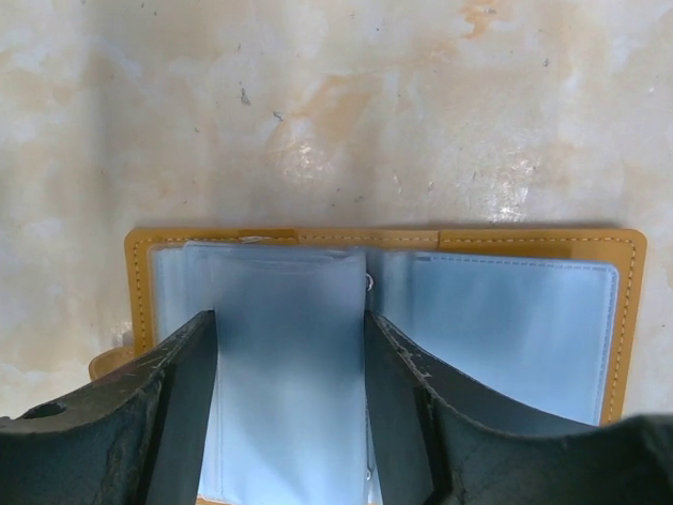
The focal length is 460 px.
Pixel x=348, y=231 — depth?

About 14.7 cm.

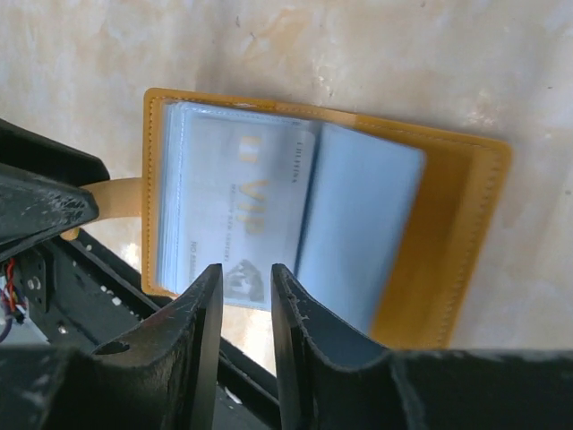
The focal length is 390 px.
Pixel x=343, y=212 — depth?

About 15.7 cm.

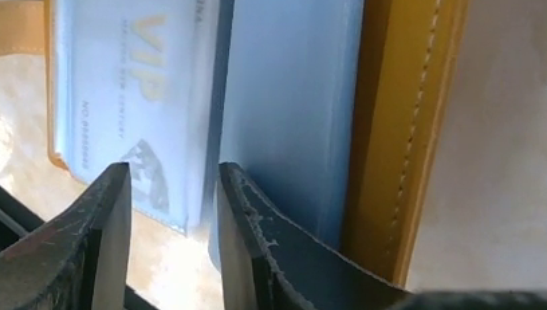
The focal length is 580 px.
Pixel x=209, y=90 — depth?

About 15.3 cm.

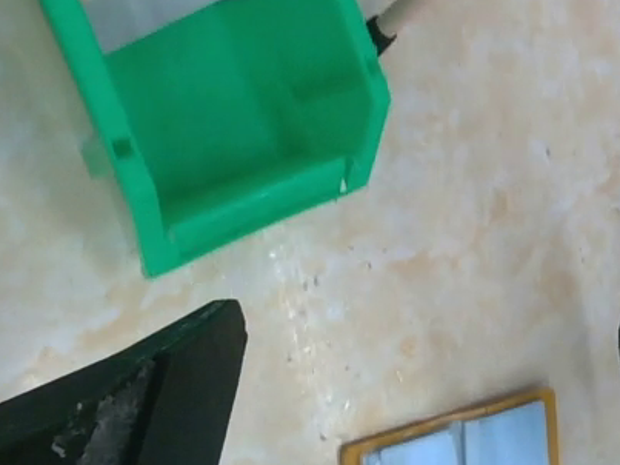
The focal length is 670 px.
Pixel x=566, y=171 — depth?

About 45.1 cm.

